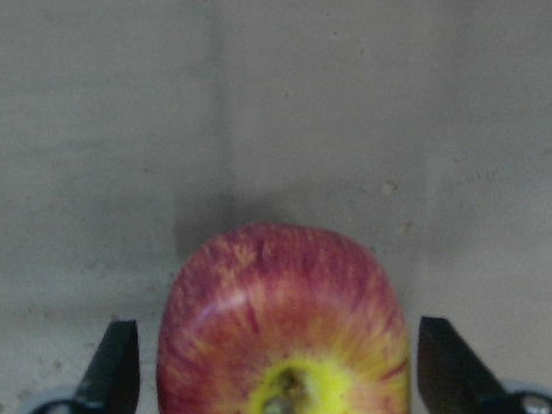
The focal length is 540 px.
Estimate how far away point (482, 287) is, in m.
0.177
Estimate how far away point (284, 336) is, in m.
0.119
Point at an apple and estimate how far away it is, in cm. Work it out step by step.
Location: (284, 331)
Endpoints: (161, 324), (404, 324)
Size in pixels = 404 − 161 = 243 px
Real size ≈ 5.8 cm
Depth = focal length × real size / size in pixels = 540 × 5.8 / 243 = 12.9 cm
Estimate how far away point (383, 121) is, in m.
0.171
